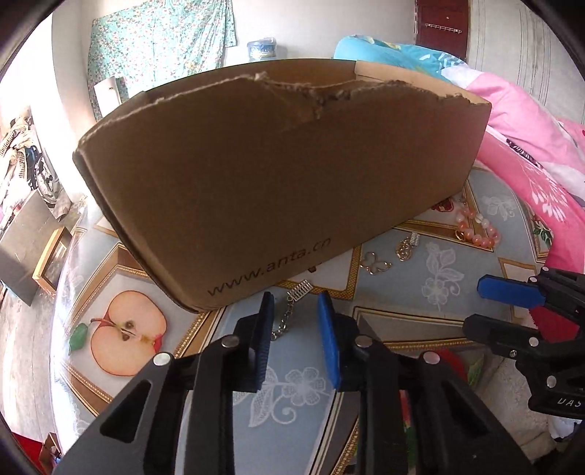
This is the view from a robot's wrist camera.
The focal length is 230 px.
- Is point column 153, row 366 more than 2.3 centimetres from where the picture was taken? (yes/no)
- yes
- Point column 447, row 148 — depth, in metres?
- 0.113 metres
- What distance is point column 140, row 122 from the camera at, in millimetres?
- 40 millimetres
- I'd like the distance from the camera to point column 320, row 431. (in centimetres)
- 7.4 centimetres
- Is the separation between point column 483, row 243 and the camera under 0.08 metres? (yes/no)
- no
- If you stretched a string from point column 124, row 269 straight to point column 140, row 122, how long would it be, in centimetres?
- 13.5 centimetres
